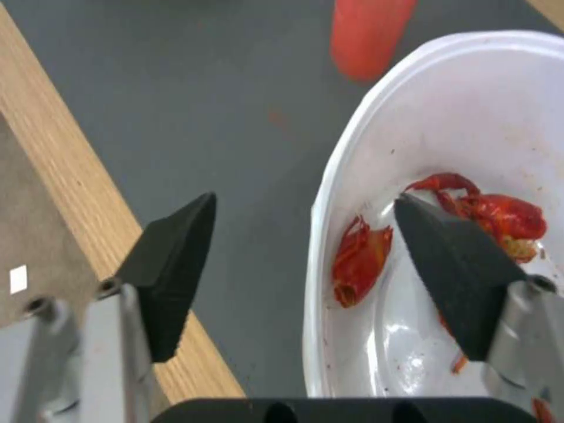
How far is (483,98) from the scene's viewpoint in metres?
0.174

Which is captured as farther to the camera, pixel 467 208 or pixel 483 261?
pixel 467 208

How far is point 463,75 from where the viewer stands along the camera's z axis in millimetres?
162

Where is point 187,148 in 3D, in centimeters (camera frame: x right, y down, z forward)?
(-7.6, -3.6, 22.4)

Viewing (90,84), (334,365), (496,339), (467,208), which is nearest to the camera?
(496,339)

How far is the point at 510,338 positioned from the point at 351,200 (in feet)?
0.368

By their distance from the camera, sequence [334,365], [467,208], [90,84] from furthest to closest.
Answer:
[90,84] → [467,208] → [334,365]

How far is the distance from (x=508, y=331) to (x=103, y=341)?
0.330ft

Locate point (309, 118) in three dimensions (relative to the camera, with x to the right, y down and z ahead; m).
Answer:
(0.022, -0.057, 0.239)

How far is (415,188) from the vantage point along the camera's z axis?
216 mm

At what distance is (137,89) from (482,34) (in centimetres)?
24.4

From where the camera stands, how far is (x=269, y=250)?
8.07 inches

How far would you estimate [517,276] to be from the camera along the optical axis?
0.262ft

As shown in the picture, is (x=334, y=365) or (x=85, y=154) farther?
(x=85, y=154)

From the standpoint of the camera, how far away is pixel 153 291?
3.02 inches

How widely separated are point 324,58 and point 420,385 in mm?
210

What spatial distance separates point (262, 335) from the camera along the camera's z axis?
18.9cm

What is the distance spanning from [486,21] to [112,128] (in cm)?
36.0

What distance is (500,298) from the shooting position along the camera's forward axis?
7.9 cm

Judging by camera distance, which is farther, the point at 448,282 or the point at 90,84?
the point at 90,84

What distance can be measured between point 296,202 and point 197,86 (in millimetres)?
114

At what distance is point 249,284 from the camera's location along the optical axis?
0.197 metres

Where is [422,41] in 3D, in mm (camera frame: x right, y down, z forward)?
(133, -121, 273)
